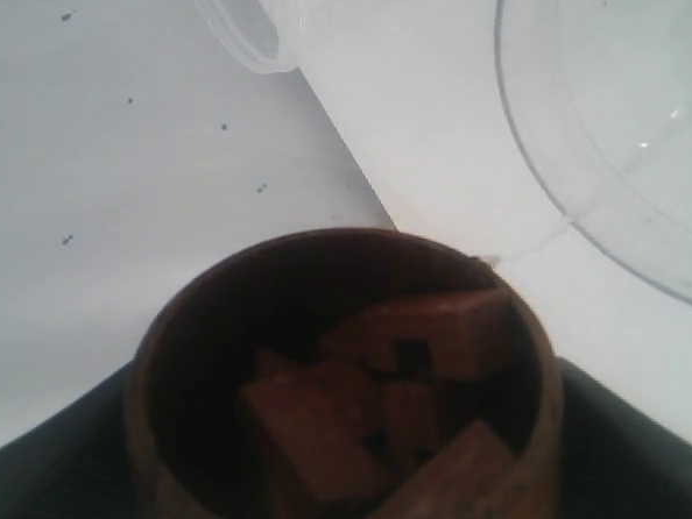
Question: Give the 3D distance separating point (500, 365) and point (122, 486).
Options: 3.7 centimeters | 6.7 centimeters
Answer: 6.7 centimeters

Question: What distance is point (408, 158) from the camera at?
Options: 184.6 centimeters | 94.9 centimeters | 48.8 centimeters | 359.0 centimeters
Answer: 48.8 centimeters

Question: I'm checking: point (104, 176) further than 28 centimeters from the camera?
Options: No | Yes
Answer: Yes

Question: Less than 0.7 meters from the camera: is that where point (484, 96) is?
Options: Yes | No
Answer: Yes

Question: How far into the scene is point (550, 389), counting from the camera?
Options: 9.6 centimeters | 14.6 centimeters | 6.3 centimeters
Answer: 9.6 centimeters

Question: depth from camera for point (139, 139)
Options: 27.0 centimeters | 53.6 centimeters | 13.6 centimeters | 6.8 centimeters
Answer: 53.6 centimeters

